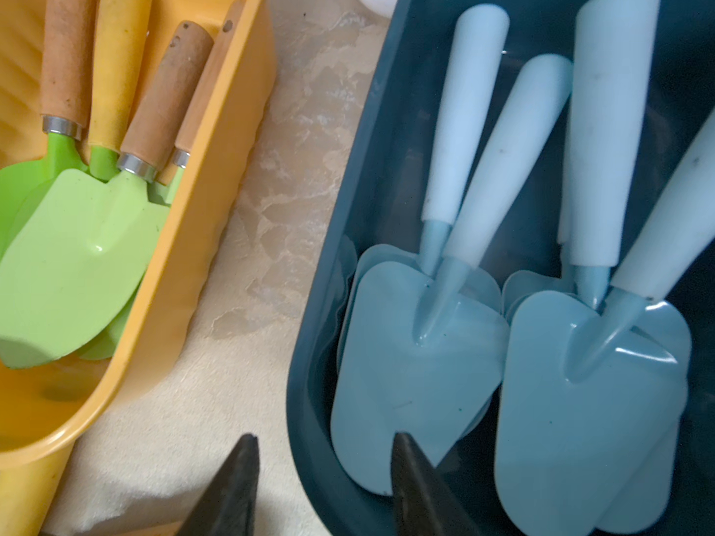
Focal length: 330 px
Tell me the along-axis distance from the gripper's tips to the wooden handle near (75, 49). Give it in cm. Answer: 15.4 cm
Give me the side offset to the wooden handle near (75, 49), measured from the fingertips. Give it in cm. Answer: 14.2 cm left
